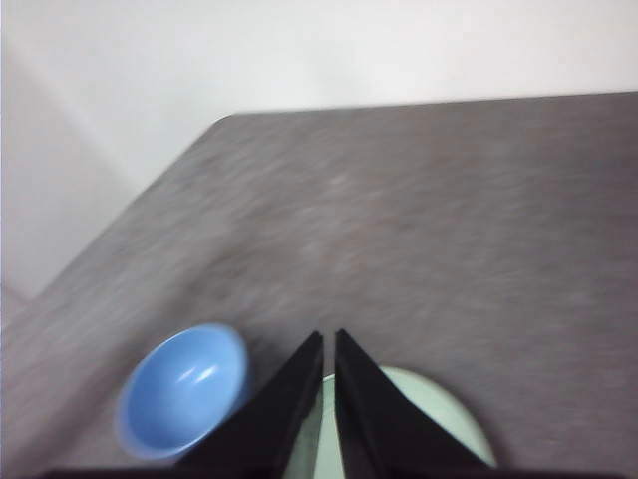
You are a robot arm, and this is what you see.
**Estimate the vertical offset, in the tool frame, from the end-effector axis to the blue bowl near 189,384. [m] Round it.**
Down: 0.26 m.

**Along the gripper's pointing direction, would the blue bowl near 189,384 lie beyond a 0.15 m advance? Reply YES or NO.**
YES.

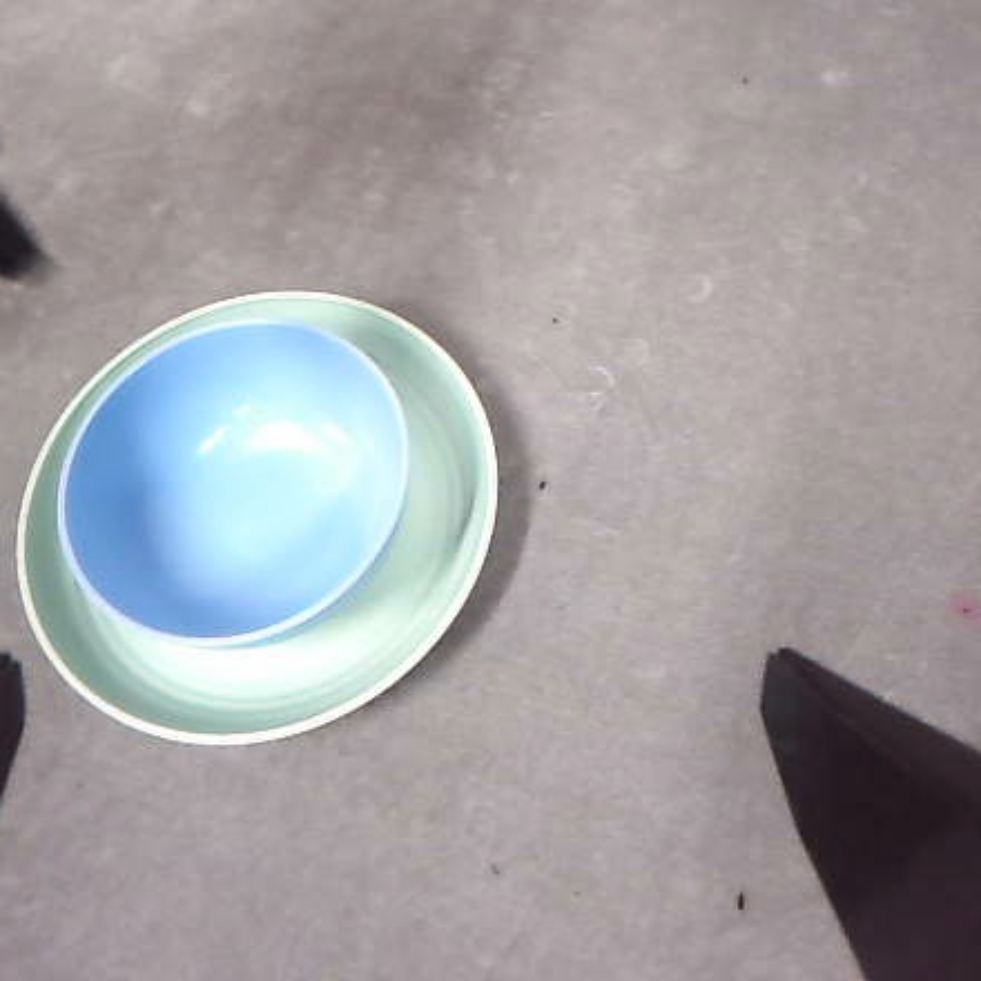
**Estimate the vertical offset, in the tool frame, from the end-effector axis to the green plate near 288,685. [m] Round it.**
Down: 0.16 m.

**Along the gripper's pointing direction, would the blue bowl near 237,469 lie beyond a 0.2 m advance? Reply YES or NO.**
YES.

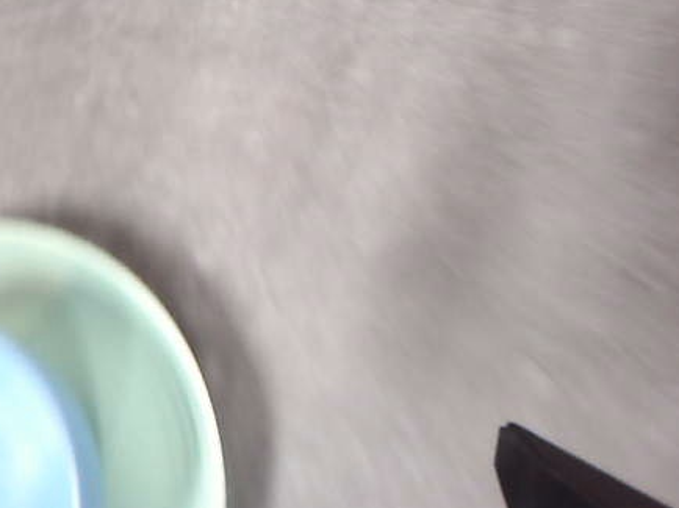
**Along the gripper's pointing direction, would the green plate near 80,313 lie beyond a 0.3 m advance? Reply YES or NO.**
NO.

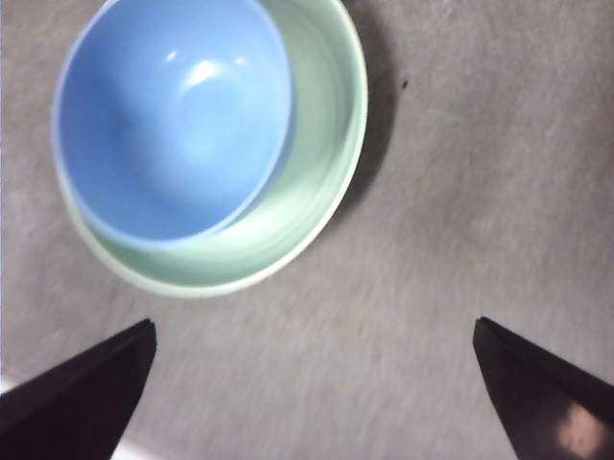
**Along the gripper's pointing direction, would the green plate near 297,205 lie beyond a 0.06 m advance? Reply YES or NO.**
YES.

